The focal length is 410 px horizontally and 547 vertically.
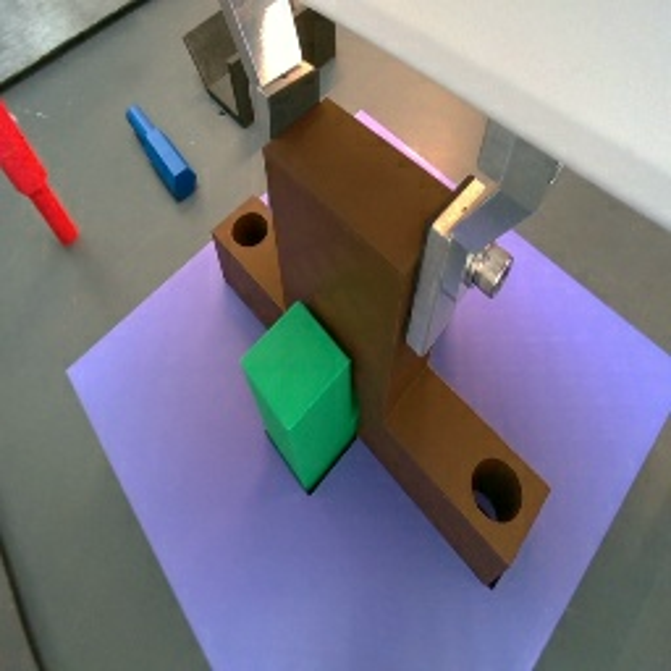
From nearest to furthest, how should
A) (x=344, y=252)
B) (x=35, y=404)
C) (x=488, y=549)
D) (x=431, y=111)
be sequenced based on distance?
(x=344, y=252) < (x=488, y=549) < (x=35, y=404) < (x=431, y=111)

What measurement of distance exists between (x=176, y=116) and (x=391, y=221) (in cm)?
34.3

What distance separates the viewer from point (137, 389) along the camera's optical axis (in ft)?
0.707

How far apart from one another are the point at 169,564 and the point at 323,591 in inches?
2.71

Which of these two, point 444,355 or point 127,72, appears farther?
point 127,72

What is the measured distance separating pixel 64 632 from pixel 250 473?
13.2 cm

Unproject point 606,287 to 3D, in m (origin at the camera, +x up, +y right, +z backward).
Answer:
(0.027, 0.195, -0.284)

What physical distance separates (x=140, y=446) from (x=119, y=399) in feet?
0.084

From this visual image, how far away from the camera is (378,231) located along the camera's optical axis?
123 millimetres

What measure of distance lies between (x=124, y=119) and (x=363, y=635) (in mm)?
405

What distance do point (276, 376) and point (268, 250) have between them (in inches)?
3.26

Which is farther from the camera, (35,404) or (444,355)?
(35,404)

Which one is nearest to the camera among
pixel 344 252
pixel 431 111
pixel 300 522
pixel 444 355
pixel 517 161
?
pixel 517 161

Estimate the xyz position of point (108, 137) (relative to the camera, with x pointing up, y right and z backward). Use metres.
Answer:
(0.144, -0.210, -0.390)

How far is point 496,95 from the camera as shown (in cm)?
6.6

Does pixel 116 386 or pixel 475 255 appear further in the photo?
pixel 116 386

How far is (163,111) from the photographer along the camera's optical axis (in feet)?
1.312

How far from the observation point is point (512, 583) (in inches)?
6.62

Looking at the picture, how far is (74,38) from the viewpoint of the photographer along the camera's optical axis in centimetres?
45.5

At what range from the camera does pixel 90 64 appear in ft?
1.451

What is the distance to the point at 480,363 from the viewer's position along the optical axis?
0.686 ft

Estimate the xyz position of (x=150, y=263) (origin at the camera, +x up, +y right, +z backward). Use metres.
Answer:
(0.044, -0.139, -0.322)

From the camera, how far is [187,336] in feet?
0.744
